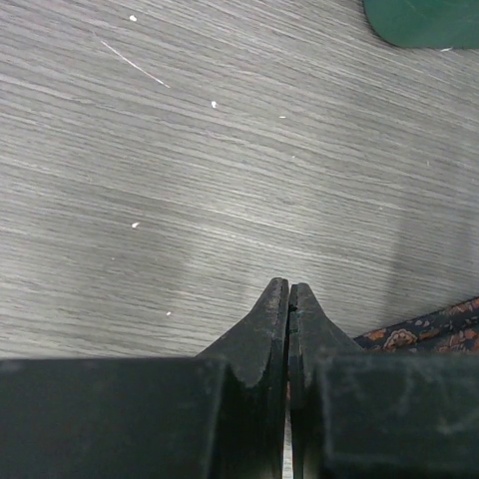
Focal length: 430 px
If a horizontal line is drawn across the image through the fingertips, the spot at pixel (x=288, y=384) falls below it.
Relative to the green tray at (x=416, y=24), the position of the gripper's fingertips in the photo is lower.
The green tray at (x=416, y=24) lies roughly 0.17 meters from the fingertips.
